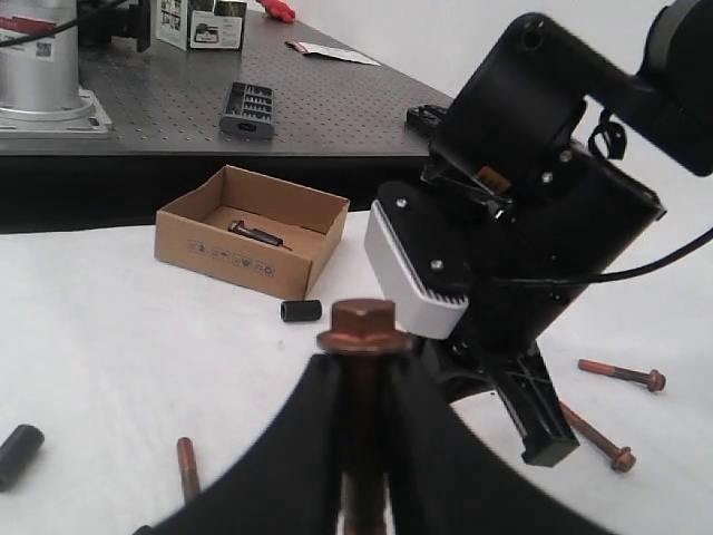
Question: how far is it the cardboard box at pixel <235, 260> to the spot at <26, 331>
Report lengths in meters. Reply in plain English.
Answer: Between the cardboard box at pixel <235, 260> and the spot at <26, 331>, the distance is 0.163 m.

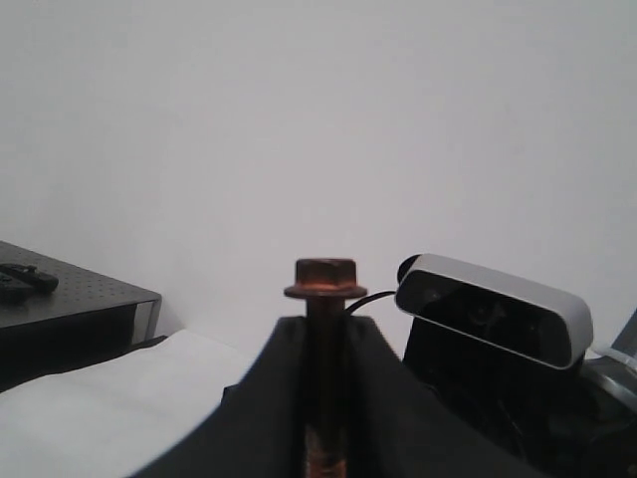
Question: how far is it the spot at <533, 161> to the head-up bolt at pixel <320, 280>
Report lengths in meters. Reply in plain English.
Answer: Between the spot at <533, 161> and the head-up bolt at pixel <320, 280>, the distance is 0.641 m.

